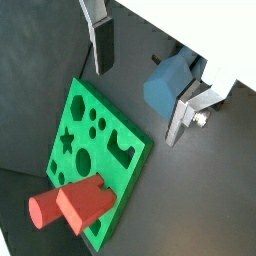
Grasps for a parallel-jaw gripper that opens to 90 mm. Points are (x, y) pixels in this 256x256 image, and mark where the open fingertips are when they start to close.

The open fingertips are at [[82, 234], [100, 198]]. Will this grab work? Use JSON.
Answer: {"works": true}

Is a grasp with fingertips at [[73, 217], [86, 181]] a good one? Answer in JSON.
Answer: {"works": true}

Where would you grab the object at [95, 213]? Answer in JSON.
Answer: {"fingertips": [[68, 183], [96, 227]]}

